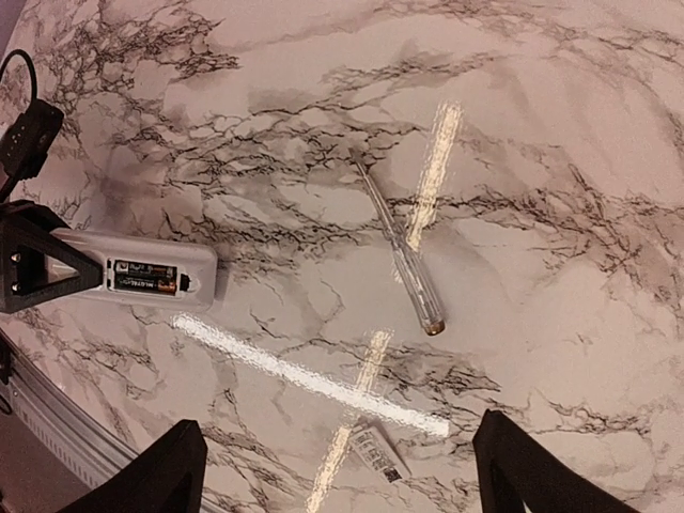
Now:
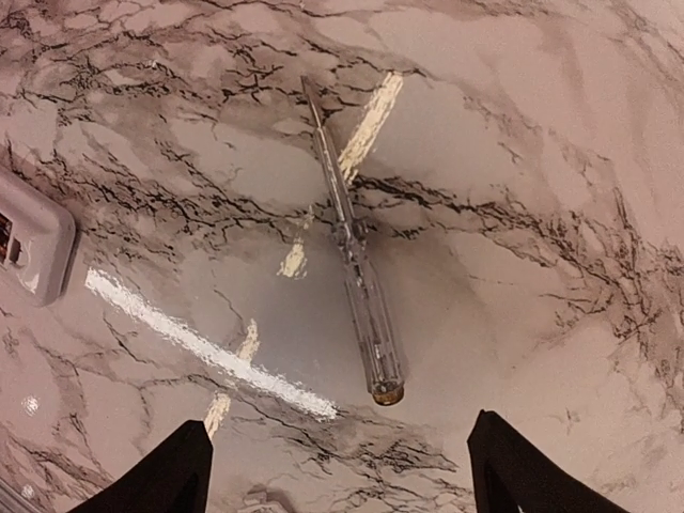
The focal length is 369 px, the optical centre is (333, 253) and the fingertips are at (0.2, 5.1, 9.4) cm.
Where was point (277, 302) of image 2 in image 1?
[359, 282]
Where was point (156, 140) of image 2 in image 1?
[272, 199]
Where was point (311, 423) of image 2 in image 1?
[391, 361]
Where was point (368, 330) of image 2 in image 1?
[414, 287]
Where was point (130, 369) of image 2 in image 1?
[270, 344]
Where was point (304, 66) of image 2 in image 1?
[349, 141]
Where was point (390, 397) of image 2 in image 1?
[435, 327]
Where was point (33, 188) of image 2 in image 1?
[189, 241]
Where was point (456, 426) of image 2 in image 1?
[492, 352]
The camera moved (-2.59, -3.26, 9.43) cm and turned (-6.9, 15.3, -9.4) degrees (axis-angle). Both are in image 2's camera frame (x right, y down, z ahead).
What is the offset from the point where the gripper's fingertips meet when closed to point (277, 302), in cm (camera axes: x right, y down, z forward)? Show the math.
Match in image 1: (359, 282)
Lens distortion: small
Corrected for the turn = (359, 282) rotated by (6.9, -15.3, 9.4) degrees = (258, 233)
Shift in y = 233 - 302 = -69 px
Pixels from centre = 233 - 253 = -20 px
Depth = (focal length · move down - pixels from centre · move ahead) / shift = (369 · (-3.26) - (-20) · 9.43) / (-69) = (-1202.94 - (-188.6)) / (-69) = -1014.34 / (-69) = 14.7 cm
Right of the camera = (x - centre x) · depth / focal length = (277 - 333) · 14.7 / 369 = -2.2 cm
Down from the camera = (y - centre y) · depth / focal length = (302 - 253) · 14.7 / 369 = 2.0 cm
From the fingertips = (right, down, depth) - fingertips = (-2.2, 2.0, 14.7) - (0.2, 5.1, 9.4) = (-2.4, -3.1, 5.3) cm
Between the fingers? no
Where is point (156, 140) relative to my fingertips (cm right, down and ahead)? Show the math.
Match in image 1: (272, 199)
Lens distortion: too large to triangulate
Estimated depth ≈ 13.6 cm
Right of the camera ≈ -7.3 cm
Down from the camera ≈ -4.7 cm
From the fingertips = (right, down, depth) - fingertips = (-7.3, -4.7, 13.6) - (0.2, 5.1, 9.4) = (-7.5, -9.8, 4.2) cm
Between the fingers? no
